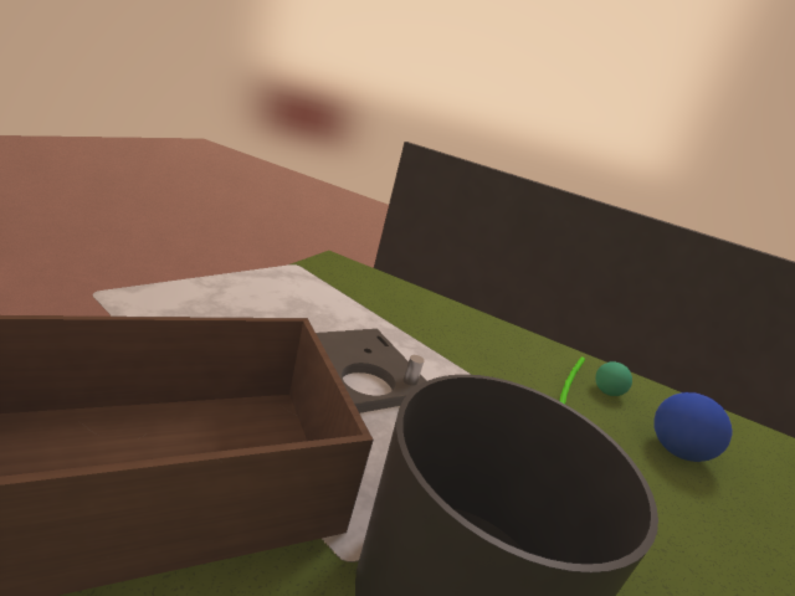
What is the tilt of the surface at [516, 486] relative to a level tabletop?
about 88 degrees
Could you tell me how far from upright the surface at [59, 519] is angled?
about 0 degrees
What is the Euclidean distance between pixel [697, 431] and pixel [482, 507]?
about 25.0 cm
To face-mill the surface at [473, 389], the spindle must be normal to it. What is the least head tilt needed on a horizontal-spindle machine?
about 2 degrees
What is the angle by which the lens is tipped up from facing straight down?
about 67 degrees
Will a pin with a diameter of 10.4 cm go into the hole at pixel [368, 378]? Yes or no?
no
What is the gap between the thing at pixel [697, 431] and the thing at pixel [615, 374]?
about 4.6 cm
